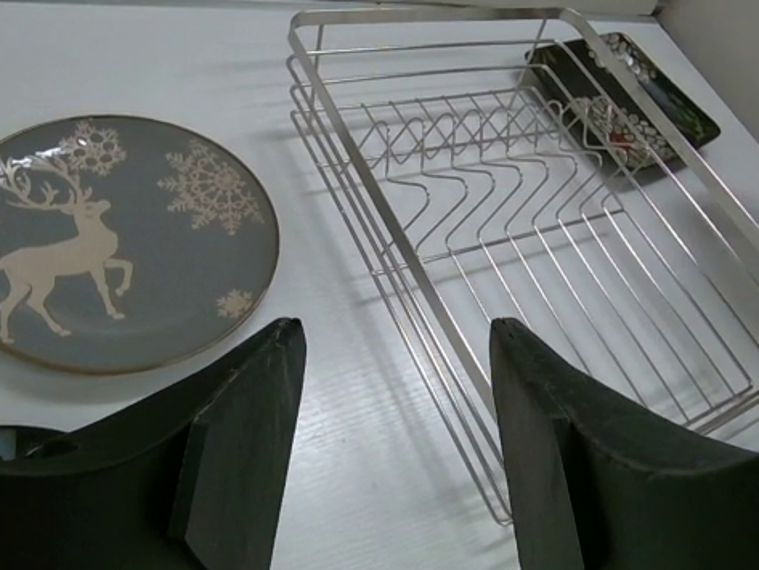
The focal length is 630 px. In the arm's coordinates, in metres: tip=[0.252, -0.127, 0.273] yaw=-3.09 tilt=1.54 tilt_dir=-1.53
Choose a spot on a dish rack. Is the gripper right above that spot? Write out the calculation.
Dish rack: pixel (483, 211)
Spot straight below the gripper: (262, 563)
Gap right in the image ≈ 0.155 m
Gap up in the image ≈ 0.301 m
Image right, in the arm's axes = (cos(yaw), sin(yaw)) = (cos(-3.09), sin(-3.09)) = (-0.999, -0.052)
Image up, in the arm's axes = (-sin(yaw), cos(yaw)) = (0.052, -0.999)
Move = gap right × image right + gap up × image up = 0.155 × (-0.999, -0.052) + 0.301 × (0.052, -0.999) = (-0.139, -0.309) m
New position = tip + move = (0.252, -0.127) + (-0.139, -0.309) = (0.113, -0.436) m
Distance to move = √((-0.139)² + (-0.309)²) = 0.339 m
Lined up (within 0.02 m)? 0.339 ≥ 0.02, so no
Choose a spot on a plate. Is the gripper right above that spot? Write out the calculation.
Plate: pixel (101, 243)
Spot straight below the gripper: (262, 563)
Gap right in the image ≈ -0.136 m
Gap up in the image ≈ 0.189 m
Image right, in the arm's axes = (cos(yaw), sin(yaw)) = (cos(-3.09), sin(-3.09)) = (-0.999, -0.052)
Image up, in the arm's axes = (-sin(yaw), cos(yaw)) = (0.052, -0.999)
Move = gap right × image right + gap up × image up = -0.136 × (-0.999, -0.052) + 0.189 × (0.052, -0.999) = (0.146, -0.182) m
New position = tip + move = (0.252, -0.127) + (0.146, -0.182) = (0.398, -0.309) m
Distance to move = √(0.146² + (-0.182)²) = 0.233 m
Lined up (within 0.02 m)? 0.233 ≥ 0.02, so no
